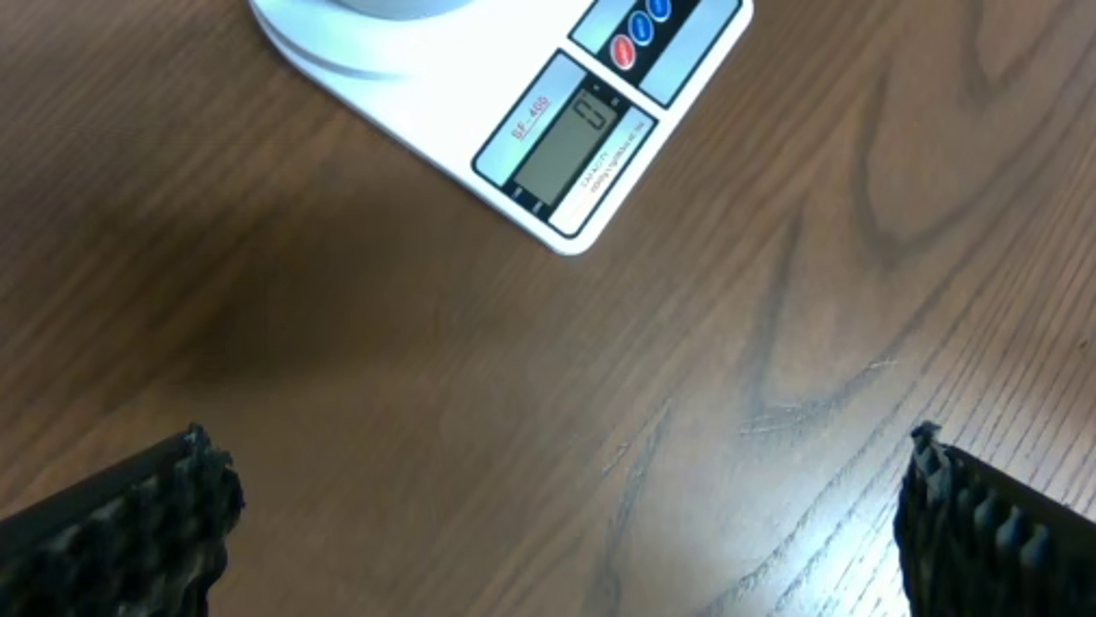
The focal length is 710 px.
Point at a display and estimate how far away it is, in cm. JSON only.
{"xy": [583, 124], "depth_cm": 30.9}
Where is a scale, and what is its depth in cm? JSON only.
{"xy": [536, 85], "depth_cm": 30.8}
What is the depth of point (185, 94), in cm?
32.5
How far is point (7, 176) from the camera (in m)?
0.315
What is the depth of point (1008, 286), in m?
0.318
